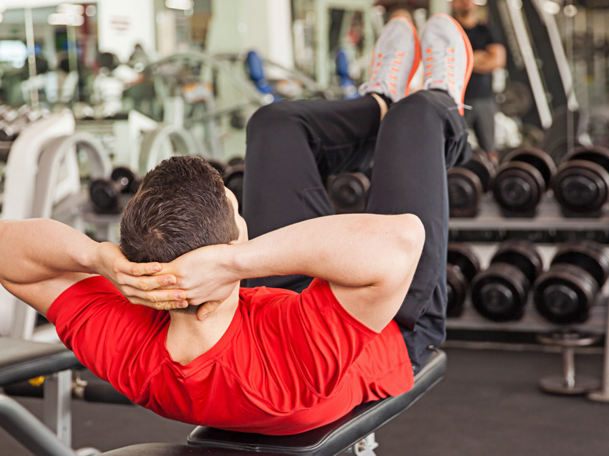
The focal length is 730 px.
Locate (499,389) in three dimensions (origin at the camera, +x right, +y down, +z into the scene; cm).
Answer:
(73, 60, 272)

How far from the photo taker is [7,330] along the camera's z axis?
294 centimetres

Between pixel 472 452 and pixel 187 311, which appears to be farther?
pixel 472 452

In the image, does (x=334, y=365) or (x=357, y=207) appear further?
(x=357, y=207)

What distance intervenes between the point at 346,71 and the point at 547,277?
4308mm

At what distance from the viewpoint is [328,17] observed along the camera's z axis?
7.66 metres

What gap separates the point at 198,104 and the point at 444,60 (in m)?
4.48

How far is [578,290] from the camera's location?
8.27 feet

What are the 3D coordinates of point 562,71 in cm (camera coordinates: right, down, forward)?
(209, -127, 590)

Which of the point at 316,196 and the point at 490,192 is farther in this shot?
the point at 490,192

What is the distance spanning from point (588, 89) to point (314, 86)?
107 inches

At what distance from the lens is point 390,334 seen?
4.18 feet

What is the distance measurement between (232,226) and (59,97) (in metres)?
4.84

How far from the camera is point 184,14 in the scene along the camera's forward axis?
7.06 m

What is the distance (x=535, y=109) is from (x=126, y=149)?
331 cm

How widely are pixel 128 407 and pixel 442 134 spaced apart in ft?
5.88

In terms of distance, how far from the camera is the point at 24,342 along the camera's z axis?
63.9 inches

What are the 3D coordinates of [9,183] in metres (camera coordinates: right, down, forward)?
(-1.21, -0.18, 3.02)

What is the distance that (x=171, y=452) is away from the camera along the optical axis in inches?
41.2

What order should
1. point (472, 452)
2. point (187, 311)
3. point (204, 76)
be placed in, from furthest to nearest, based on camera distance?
point (204, 76) → point (472, 452) → point (187, 311)

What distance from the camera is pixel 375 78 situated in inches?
69.6

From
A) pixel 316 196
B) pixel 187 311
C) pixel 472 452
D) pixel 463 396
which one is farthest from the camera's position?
pixel 463 396

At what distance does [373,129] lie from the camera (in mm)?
1608
